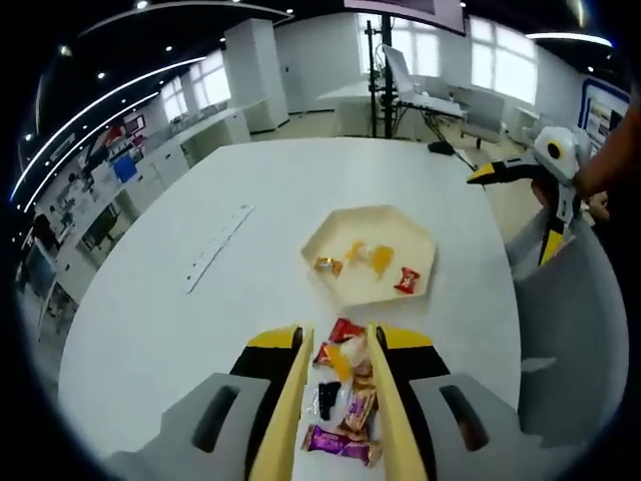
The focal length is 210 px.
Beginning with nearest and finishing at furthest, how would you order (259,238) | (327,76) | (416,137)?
1. (259,238)
2. (416,137)
3. (327,76)

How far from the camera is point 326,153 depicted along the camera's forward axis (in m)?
0.680

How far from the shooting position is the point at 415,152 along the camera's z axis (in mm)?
638

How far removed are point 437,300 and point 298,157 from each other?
611 mm

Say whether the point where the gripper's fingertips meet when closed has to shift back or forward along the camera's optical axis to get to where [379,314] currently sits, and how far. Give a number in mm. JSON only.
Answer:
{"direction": "forward", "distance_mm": 157}

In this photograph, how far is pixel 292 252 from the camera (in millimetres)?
382

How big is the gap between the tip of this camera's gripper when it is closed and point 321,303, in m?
0.187

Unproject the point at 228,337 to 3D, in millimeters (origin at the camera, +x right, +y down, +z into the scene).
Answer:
(-166, 154, 269)

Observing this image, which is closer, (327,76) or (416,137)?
(416,137)

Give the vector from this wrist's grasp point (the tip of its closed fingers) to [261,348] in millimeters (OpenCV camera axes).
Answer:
(-31, -1, -44)

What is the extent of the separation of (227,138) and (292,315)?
297.2 cm

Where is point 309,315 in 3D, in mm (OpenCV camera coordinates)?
(-39, 113, 292)

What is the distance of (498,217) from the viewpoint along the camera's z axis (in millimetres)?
1428

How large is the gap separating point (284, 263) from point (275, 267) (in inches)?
0.70

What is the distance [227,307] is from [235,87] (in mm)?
4681

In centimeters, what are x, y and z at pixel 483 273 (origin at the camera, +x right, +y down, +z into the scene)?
(25.3, 6.2, 29.9)

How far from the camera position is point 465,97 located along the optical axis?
2806 millimetres

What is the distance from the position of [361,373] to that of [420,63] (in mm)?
4722

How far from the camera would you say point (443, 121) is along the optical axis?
10.665ft

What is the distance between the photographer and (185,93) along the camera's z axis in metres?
3.560

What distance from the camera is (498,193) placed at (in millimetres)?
1649

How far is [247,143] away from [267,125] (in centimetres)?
340.9

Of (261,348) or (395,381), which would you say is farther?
(261,348)

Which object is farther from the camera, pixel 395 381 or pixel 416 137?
pixel 416 137

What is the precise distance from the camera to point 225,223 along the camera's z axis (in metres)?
0.467

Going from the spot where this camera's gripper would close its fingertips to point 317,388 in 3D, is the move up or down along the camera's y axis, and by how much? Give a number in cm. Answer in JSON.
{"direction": "down", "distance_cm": 13.7}

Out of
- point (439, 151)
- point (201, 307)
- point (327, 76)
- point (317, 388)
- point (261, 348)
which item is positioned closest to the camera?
point (261, 348)
